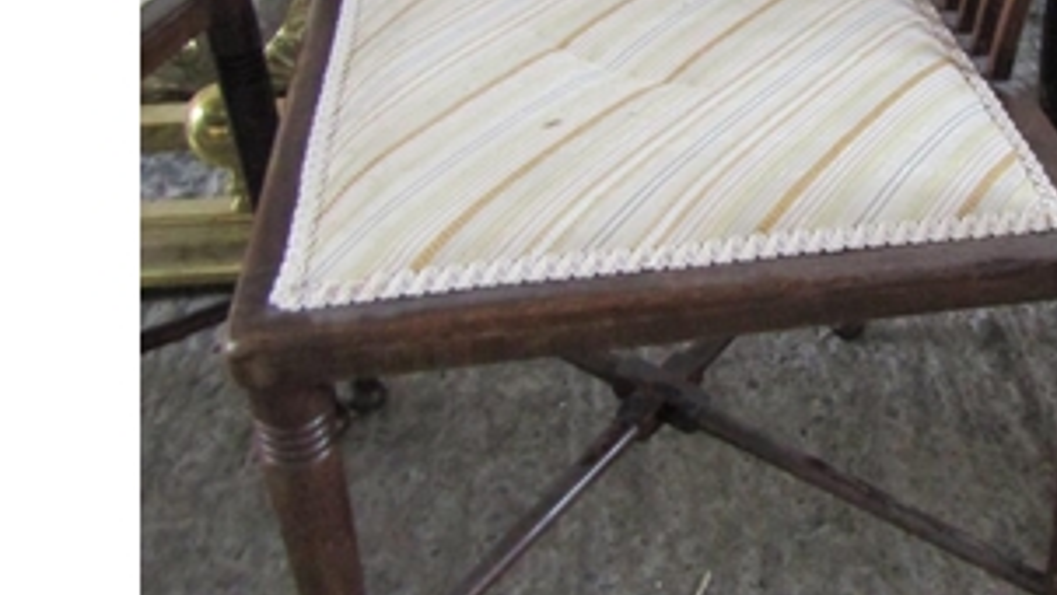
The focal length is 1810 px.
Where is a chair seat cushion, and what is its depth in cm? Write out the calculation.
Position in the image: (638, 110)
Opposite edges: (309, 138), (995, 96)
Size in the image = sqrt((995 - 309)^2 + (138 - 96)^2) = 687 px
True size ≈ 40.0 cm
Distance from the camera = focal length * true size / size in the image = 1810 * 40.0 / 687 = 105.4 cm
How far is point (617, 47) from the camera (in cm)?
112.6
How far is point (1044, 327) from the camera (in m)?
1.628
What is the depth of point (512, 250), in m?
0.957
